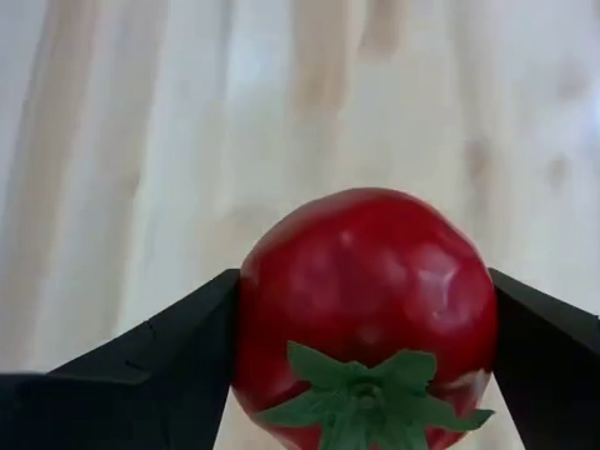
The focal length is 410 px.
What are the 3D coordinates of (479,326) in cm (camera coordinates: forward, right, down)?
(8.1, 3.7, 2.1)

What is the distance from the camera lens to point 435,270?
0.262 ft

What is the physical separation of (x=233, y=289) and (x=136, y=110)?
220 millimetres

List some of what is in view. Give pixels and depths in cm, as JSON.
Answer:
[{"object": "red tomato", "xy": [364, 314], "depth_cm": 7.8}]

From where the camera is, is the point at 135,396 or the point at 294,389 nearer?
the point at 135,396

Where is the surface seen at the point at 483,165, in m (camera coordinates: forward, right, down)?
(0.292, 0.136, -0.044)

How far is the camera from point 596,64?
328mm

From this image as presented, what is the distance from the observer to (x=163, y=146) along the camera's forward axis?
269 mm

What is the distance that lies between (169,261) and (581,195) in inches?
11.88

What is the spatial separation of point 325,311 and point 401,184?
216 mm

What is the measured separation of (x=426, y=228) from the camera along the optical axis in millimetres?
86

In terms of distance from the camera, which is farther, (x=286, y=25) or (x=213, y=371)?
(x=286, y=25)

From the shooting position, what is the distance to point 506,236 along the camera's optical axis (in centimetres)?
28.0

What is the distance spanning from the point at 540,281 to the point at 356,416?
25.3 cm

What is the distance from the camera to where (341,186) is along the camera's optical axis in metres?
0.276

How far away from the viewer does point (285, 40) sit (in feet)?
0.982

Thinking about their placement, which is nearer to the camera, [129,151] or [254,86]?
[129,151]

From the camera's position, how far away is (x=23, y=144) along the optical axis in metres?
0.260
